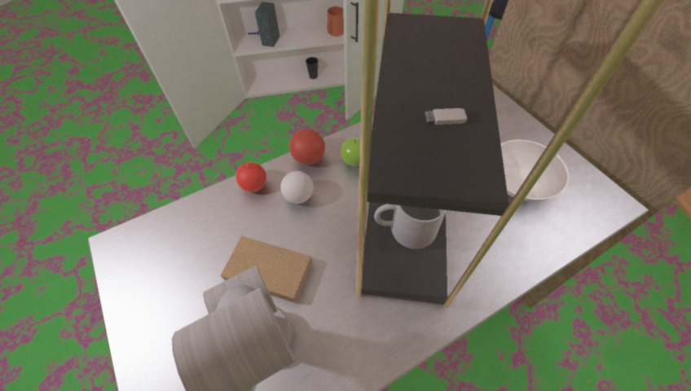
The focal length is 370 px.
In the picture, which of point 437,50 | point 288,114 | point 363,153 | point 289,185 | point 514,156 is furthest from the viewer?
point 288,114

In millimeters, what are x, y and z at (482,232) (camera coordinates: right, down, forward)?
(272, 73, 727)

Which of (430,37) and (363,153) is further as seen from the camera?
(430,37)

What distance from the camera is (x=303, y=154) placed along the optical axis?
77.8cm

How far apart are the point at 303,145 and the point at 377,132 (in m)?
0.346

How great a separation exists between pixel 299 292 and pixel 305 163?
282mm

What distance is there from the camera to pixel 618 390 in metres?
1.178

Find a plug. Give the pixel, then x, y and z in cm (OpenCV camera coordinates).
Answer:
[446, 116], at (12.5, -9.8, 45.6)

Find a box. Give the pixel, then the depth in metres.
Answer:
(272, 266), 0.665 metres

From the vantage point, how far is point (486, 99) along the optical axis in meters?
0.484

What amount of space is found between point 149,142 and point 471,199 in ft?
5.952

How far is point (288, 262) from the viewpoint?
66.9 cm

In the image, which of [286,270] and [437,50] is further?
[286,270]

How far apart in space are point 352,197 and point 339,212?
0.045m

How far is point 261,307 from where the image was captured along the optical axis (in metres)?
0.276

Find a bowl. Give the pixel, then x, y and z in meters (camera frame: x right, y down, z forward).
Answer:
(522, 164), at (0.393, -0.069, 0.812)

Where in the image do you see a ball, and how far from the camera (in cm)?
(297,186), 72.1 cm

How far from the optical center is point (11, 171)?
5.649 feet

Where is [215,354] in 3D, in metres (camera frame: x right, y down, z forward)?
(-0.092, 0.112, 0.258)

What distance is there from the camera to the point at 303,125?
1.865m

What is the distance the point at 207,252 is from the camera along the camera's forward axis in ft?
2.330
